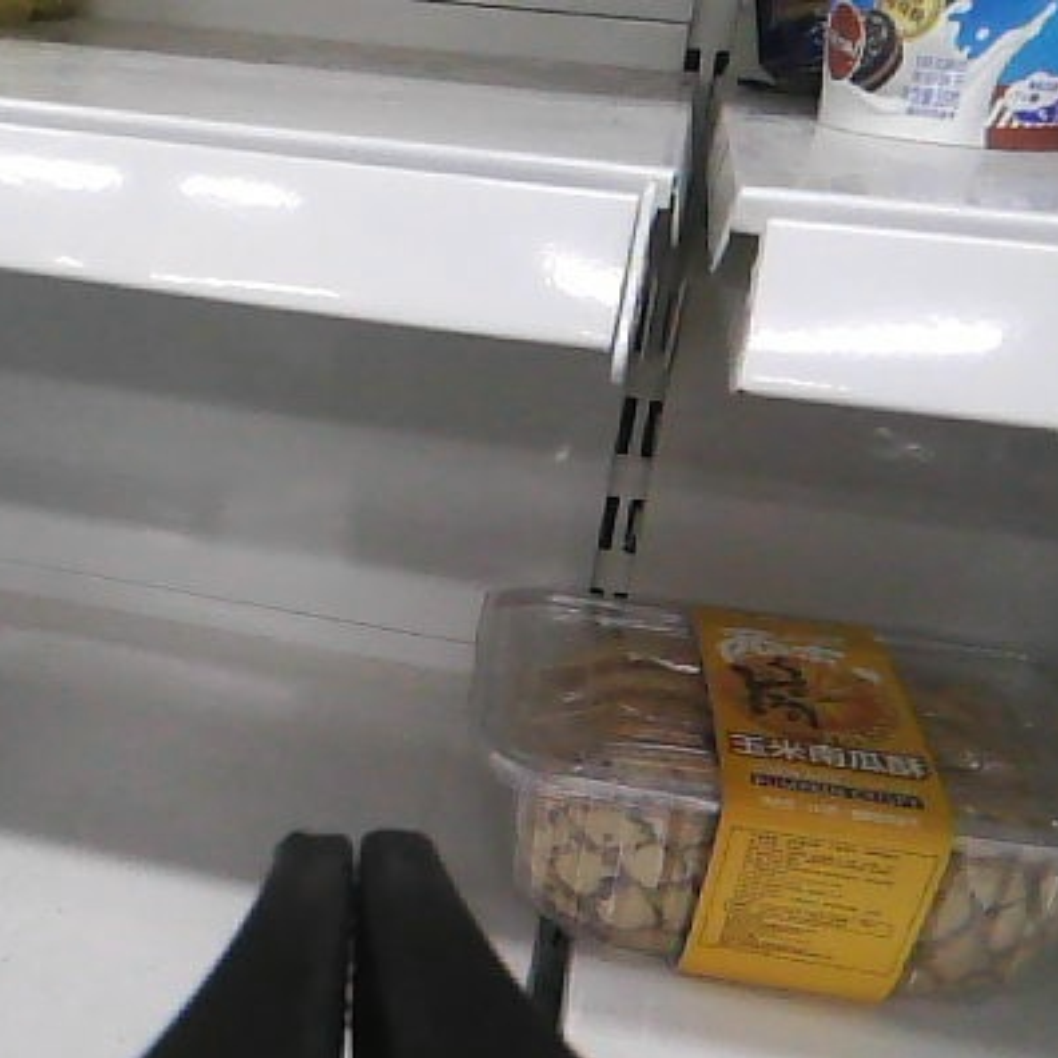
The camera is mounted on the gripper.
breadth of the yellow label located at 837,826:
7.4 cm
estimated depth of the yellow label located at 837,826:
43.4 cm
